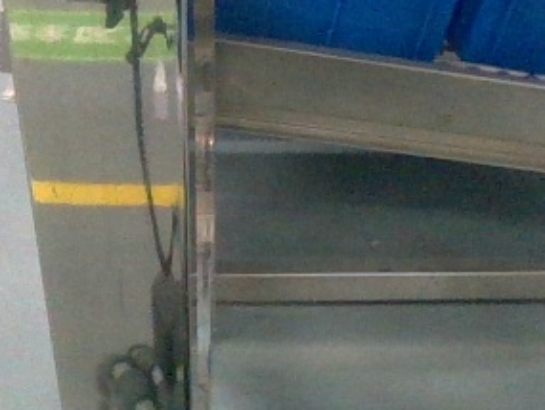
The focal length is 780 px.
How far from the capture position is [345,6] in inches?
33.29

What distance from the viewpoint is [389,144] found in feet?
2.92

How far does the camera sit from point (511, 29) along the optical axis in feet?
2.91

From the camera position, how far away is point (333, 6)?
2.769 feet

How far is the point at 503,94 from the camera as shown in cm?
86.3

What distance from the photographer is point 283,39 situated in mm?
862
